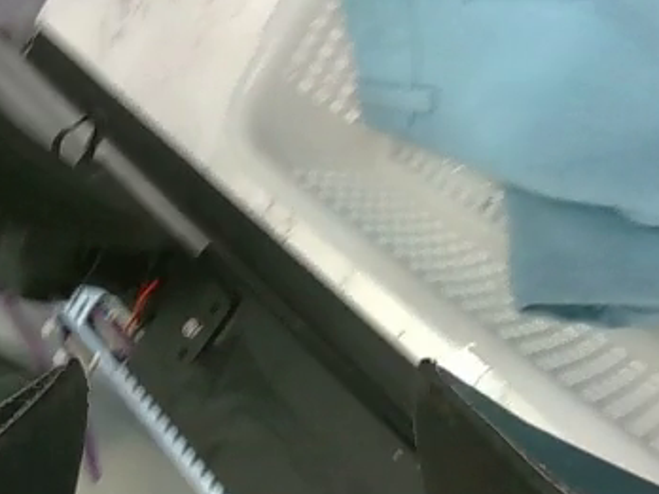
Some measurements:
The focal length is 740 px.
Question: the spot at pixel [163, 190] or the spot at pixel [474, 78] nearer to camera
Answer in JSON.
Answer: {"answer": "spot at pixel [474, 78]"}

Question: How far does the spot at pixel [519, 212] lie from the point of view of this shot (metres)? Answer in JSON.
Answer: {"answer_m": 0.376}

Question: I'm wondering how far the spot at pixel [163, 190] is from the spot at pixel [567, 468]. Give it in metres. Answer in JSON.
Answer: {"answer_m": 0.490}

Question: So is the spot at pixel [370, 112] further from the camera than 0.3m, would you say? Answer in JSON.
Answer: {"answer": true}

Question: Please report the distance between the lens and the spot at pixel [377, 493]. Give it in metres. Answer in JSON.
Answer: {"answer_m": 0.429}

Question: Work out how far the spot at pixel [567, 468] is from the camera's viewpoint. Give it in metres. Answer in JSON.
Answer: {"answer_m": 0.094}

